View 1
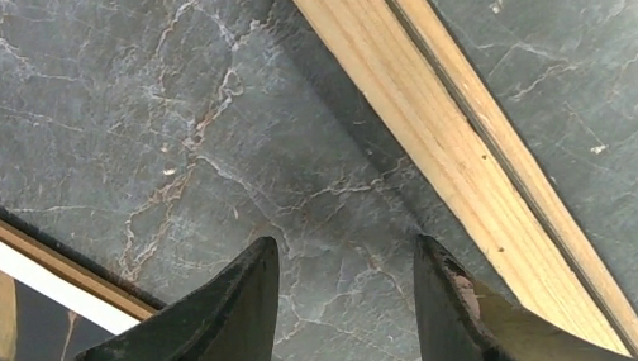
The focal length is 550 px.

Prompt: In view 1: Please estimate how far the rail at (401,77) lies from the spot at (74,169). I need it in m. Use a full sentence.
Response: The rail at (401,77) and the spot at (74,169) are 0.100 metres apart.

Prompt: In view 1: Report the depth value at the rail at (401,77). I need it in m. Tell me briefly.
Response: The rail at (401,77) is at a depth of 0.127 metres.

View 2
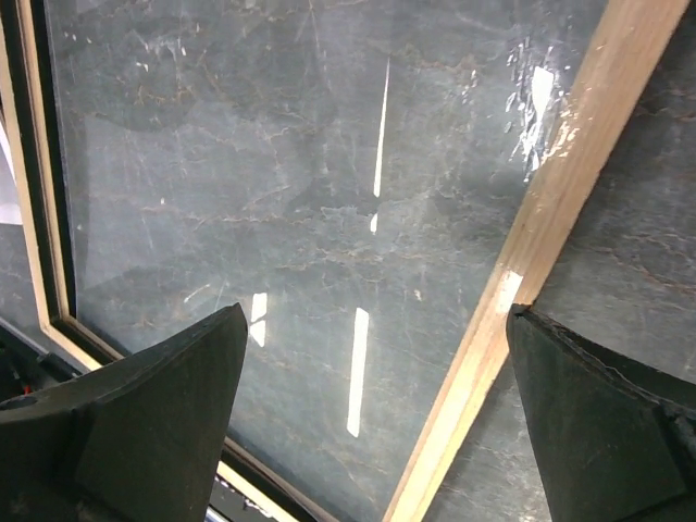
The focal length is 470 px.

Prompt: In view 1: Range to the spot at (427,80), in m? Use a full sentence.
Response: Measured from the camera, the spot at (427,80) is 0.126 metres away.

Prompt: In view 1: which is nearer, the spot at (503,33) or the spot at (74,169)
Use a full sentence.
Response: Of the two, the spot at (503,33) and the spot at (74,169), the one nearest the camera is the spot at (503,33).

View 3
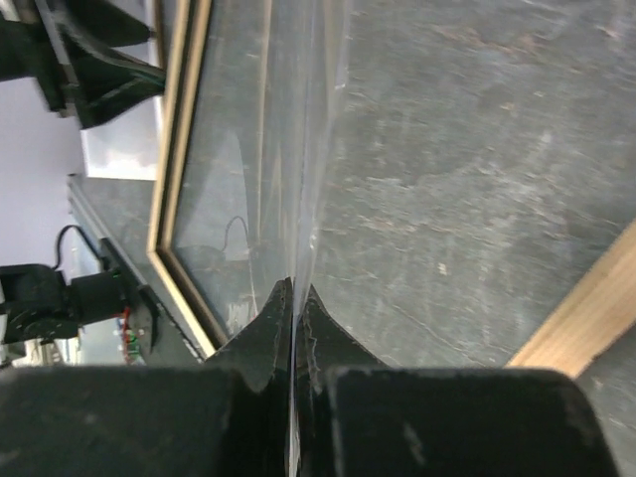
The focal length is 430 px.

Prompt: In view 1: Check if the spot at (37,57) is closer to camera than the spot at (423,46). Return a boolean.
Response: false

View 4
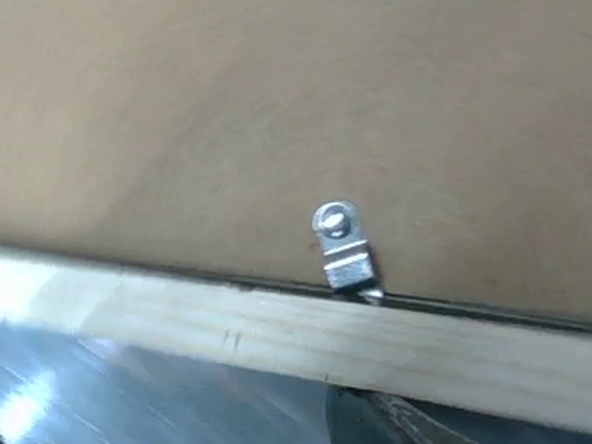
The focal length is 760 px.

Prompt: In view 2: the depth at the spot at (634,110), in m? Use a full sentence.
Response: From the lens, the spot at (634,110) is about 0.141 metres away.

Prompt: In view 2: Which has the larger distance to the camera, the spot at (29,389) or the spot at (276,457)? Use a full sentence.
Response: Comparing the spot at (276,457) and the spot at (29,389), the more distant object is the spot at (29,389).

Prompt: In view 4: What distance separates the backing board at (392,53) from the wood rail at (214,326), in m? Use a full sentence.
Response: Between the backing board at (392,53) and the wood rail at (214,326), the distance is 0.060 metres.

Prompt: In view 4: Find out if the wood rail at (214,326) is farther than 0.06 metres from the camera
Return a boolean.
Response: true

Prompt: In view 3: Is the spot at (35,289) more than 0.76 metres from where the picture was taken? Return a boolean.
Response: false

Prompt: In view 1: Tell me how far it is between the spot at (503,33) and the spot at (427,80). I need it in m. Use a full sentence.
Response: Going straight from the spot at (503,33) to the spot at (427,80) covers 0.020 metres.

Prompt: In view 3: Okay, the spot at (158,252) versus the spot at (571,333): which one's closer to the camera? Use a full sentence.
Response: Depth-wise, of the spot at (158,252) and the spot at (571,333), the nearer is the spot at (571,333).

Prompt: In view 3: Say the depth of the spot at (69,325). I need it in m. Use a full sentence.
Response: The estimated depth of the spot at (69,325) from the camera is 0.497 metres.

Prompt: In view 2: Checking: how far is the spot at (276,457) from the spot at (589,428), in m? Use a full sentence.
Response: The spot at (276,457) and the spot at (589,428) are 0.268 metres apart.

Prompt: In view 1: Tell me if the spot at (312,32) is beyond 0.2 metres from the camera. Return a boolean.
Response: false

